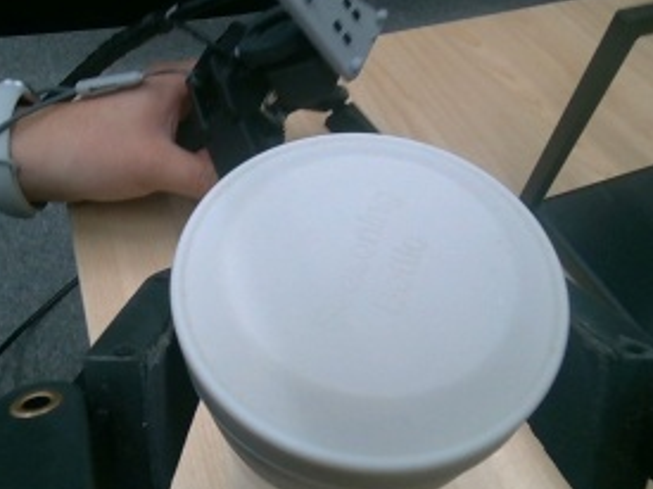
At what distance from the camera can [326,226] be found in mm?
74

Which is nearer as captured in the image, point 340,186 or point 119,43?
point 340,186

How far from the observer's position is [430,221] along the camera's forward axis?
7.6 cm

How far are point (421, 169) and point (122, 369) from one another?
0.053 m

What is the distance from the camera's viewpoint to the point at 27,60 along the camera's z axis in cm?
126.9

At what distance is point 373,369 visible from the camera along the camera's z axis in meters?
0.062

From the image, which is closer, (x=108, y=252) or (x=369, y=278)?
(x=369, y=278)

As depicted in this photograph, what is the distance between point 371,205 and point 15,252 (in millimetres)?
1138

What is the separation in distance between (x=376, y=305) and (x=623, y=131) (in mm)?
407

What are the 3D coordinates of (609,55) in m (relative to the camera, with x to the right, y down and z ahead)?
(0.130, -0.087, 0.246)

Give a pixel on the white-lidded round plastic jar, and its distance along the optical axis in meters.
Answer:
(369, 288), 0.069 meters

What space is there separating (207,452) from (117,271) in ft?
0.380

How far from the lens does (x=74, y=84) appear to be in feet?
0.913

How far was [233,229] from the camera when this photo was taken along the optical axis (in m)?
0.073

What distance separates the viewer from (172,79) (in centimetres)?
27.1

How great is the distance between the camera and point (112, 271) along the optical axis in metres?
0.285

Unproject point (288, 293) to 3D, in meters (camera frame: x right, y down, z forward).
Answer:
(-0.005, 0.006, 0.068)

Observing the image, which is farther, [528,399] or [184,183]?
[184,183]
